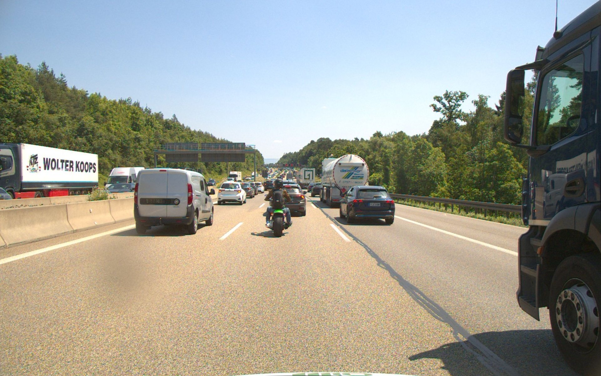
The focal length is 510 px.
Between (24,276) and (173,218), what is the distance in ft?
19.9

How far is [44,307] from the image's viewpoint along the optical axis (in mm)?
6245

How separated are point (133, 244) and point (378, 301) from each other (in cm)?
783

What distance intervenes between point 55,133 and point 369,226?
70704 mm

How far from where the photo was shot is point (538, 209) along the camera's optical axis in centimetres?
518

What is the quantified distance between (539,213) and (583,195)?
0.85m

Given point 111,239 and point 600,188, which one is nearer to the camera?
point 600,188

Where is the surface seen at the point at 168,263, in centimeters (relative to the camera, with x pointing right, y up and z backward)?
(-261, -143, -965)

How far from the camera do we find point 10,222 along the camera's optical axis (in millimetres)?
11675

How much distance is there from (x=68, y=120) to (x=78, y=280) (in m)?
79.6

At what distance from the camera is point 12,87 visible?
67.4 meters

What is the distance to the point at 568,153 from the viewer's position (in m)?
4.56

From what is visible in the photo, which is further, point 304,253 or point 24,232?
point 24,232

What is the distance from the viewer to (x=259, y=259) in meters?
10.3

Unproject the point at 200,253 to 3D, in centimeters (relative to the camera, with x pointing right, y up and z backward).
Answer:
(-227, -142, -1093)

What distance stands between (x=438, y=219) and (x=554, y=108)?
18336 mm

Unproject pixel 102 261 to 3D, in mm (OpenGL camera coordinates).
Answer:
(-3946, -1418, -9844)

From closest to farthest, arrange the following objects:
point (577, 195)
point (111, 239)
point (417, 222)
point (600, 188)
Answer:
point (600, 188) → point (577, 195) → point (111, 239) → point (417, 222)

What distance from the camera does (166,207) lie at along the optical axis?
14263mm

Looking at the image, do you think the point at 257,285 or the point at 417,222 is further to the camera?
the point at 417,222

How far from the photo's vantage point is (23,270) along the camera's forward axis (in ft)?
28.6

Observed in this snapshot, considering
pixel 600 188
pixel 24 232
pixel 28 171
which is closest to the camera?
pixel 600 188

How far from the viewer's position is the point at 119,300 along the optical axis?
6.62 m
